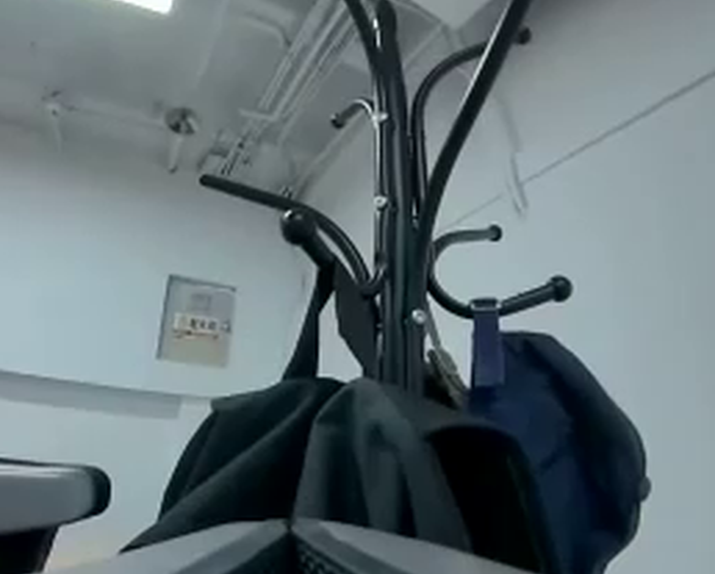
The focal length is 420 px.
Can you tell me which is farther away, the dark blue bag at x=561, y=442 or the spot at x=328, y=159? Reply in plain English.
Seen from the camera, of the dark blue bag at x=561, y=442 and the spot at x=328, y=159 the further one is the spot at x=328, y=159.
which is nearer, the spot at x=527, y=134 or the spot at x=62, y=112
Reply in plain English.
Depth-wise, of the spot at x=527, y=134 and the spot at x=62, y=112, the nearer is the spot at x=527, y=134.
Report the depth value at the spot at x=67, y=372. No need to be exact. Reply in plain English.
The camera sees the spot at x=67, y=372 at a depth of 2.0 m.
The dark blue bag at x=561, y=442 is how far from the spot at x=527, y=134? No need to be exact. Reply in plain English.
The spot at x=527, y=134 and the dark blue bag at x=561, y=442 are 1.5 m apart.
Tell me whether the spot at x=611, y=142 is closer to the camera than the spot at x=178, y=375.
Yep.
